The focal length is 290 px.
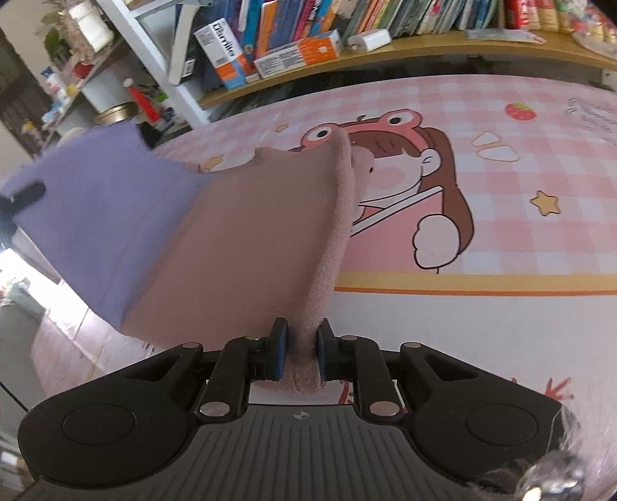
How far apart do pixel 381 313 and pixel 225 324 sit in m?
0.09

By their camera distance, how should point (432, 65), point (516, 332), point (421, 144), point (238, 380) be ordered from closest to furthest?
1. point (238, 380)
2. point (516, 332)
3. point (421, 144)
4. point (432, 65)

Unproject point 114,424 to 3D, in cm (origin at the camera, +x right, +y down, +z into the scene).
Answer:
(-3.9, 3.5, 4.4)

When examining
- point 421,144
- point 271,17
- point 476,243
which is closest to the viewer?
point 476,243

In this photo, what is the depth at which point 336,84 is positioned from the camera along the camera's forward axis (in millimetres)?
523

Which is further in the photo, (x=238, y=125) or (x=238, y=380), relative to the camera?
(x=238, y=125)

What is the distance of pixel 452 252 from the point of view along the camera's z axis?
0.548 ft

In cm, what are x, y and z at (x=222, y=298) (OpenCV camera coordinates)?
(-4.8, 2.5, 17.3)

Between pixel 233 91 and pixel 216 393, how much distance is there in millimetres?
541

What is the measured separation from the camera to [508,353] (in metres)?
0.12

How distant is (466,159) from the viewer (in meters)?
0.20

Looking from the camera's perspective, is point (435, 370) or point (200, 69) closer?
point (435, 370)

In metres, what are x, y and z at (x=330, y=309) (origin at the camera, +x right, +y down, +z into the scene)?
(0.020, 0.033, 0.182)

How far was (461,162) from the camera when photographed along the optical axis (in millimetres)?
204

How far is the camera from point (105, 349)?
260 millimetres

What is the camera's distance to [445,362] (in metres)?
0.07

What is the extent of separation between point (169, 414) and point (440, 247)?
0.576 ft

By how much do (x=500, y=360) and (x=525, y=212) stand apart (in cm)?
10.7

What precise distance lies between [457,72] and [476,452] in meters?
0.62

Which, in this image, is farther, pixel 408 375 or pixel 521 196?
pixel 521 196

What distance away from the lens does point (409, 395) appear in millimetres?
71

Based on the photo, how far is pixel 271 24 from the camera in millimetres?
380

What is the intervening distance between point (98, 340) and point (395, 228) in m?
0.34
